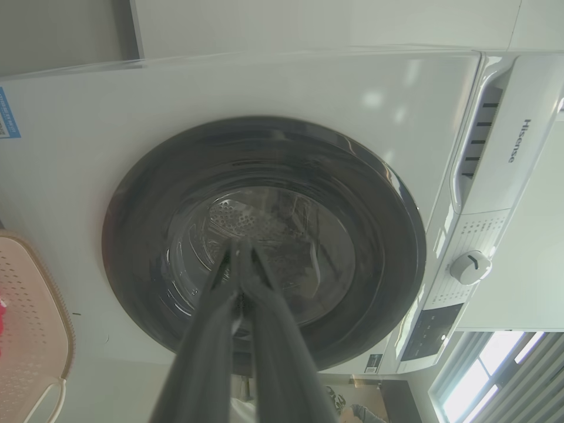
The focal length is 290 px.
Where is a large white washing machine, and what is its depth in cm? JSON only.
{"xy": [351, 156], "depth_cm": 34.5}
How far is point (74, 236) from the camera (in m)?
0.499
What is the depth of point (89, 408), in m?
0.799
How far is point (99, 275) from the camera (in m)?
0.545
